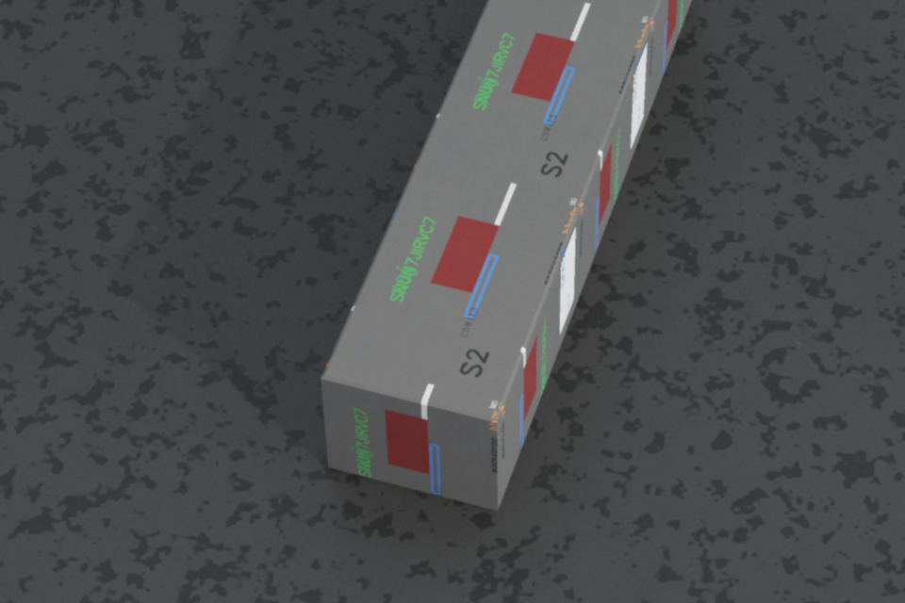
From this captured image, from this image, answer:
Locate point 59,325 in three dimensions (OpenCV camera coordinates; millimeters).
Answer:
(-101, 6, 746)

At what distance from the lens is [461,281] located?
704 mm

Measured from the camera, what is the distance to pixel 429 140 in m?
0.732

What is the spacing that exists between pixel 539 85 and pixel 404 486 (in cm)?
11.2

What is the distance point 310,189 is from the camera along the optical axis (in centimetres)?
77.3

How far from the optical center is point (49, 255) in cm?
76.0

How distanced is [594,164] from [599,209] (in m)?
0.022

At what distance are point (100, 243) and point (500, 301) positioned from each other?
0.123 m

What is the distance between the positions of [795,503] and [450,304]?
0.321 feet

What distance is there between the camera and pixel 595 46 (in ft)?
2.467

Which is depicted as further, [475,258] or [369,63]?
[369,63]

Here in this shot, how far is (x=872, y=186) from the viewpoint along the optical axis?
0.771 meters

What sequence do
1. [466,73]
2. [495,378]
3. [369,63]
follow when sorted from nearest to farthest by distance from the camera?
[495,378] → [466,73] → [369,63]

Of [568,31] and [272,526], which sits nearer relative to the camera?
[272,526]

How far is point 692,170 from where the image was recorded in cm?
77.5

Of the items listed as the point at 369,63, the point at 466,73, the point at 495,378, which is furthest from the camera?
the point at 369,63

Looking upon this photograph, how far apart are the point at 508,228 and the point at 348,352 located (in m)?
0.055

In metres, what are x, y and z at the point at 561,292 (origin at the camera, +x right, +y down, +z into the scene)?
(0.027, -0.002, 0.720)

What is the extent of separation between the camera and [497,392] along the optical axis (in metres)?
0.682

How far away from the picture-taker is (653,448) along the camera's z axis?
0.718 m

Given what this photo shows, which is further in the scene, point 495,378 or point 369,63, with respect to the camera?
point 369,63

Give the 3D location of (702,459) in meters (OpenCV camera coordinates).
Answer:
(0.062, 0.039, 0.716)

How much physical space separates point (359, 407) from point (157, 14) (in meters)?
0.175
